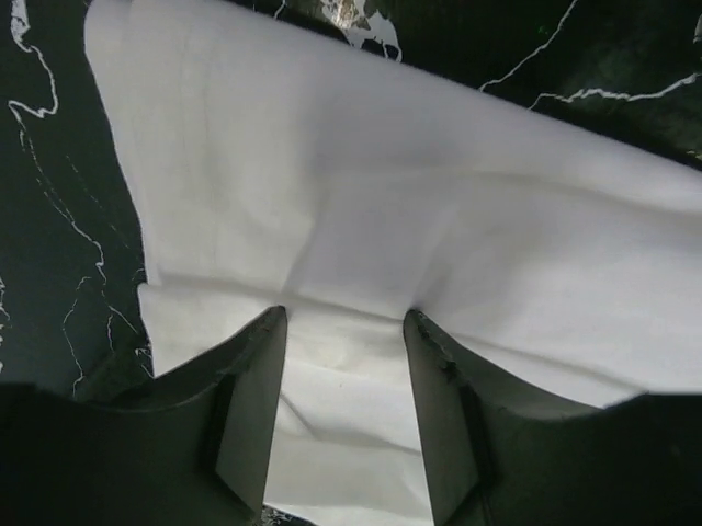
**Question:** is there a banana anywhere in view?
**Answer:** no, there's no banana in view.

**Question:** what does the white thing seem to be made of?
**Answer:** some kind of fabric

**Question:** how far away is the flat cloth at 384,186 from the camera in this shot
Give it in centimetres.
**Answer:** Estimated at 12.8 cm.

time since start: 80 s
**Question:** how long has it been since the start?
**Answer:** it's been 80 seconds since the start.

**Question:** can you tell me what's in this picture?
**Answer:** a white cloth with some folds and creases lies on a dark green, marble-looking surface, with two dark gripper fingers reaching in from the bottom.

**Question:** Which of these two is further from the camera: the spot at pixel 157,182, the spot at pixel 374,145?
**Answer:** The more distant is the spot at pixel 157,182.

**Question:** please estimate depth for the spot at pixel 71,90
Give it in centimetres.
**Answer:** It's about 12.9 cm away.

